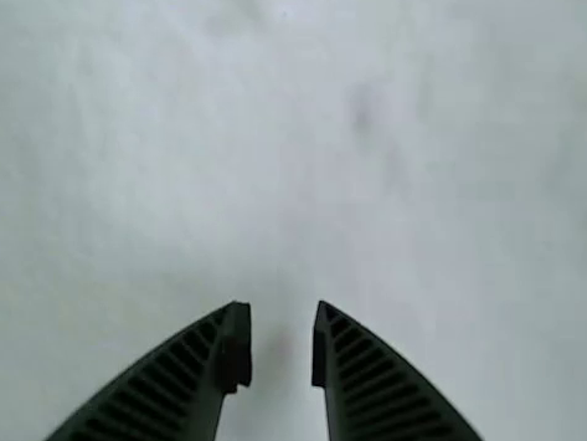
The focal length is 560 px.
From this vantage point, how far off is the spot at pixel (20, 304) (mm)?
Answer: ~153 millimetres
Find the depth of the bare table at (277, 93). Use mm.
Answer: ~150 millimetres
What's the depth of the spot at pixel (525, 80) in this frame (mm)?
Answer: ~143 millimetres
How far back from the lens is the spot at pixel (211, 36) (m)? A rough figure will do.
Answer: ~0.15 metres
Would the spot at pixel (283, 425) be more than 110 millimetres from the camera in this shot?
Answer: Yes
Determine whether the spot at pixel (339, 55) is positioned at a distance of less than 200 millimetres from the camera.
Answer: Yes
